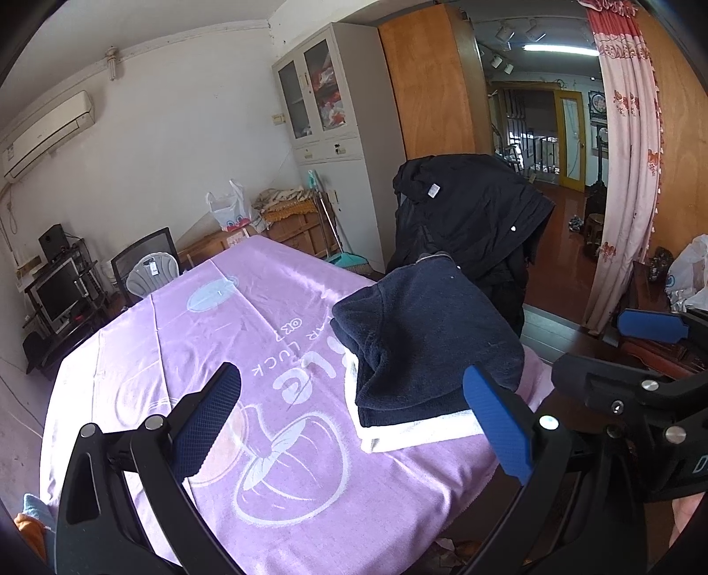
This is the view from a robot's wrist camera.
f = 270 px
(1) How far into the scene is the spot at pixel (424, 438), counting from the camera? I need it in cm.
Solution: 24.5 cm
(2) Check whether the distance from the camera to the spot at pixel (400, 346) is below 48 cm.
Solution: yes
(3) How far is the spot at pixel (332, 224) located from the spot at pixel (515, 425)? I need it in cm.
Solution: 212.5 cm
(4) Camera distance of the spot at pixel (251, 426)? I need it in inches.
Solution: 12.4 in
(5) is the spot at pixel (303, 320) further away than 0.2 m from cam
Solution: yes
